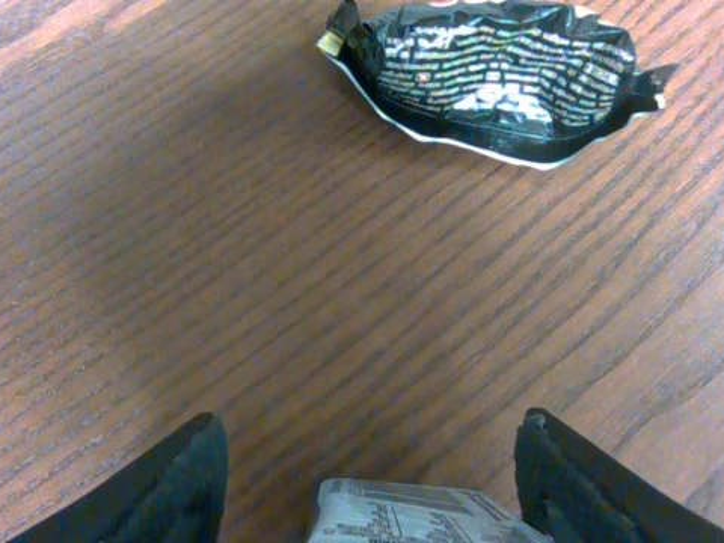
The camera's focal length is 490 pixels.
From the camera, how far is the point at 519,257?
Answer: 4.7 in.
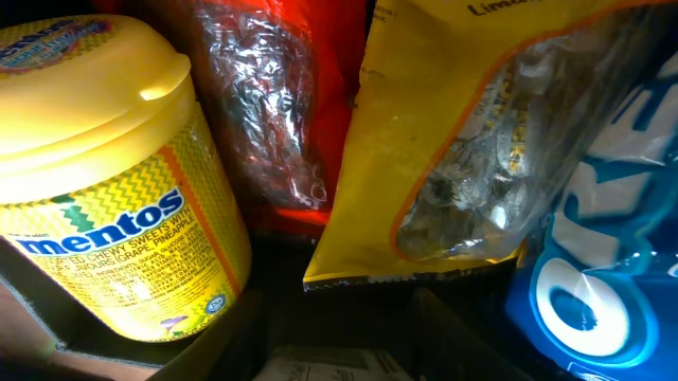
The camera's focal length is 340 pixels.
From the camera, how far is the point at 74,332?
Answer: 4.6 in.
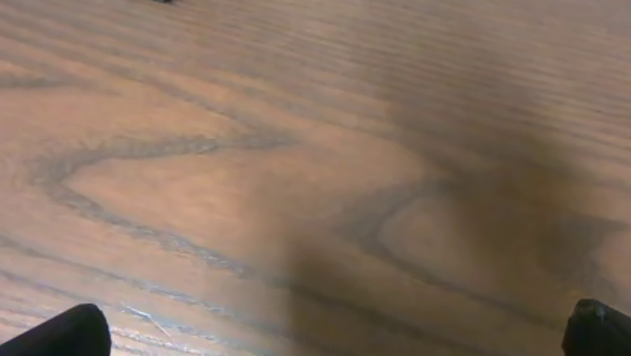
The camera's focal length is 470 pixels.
From the camera, how far is the point at 622,188?
Answer: 8.7 in.
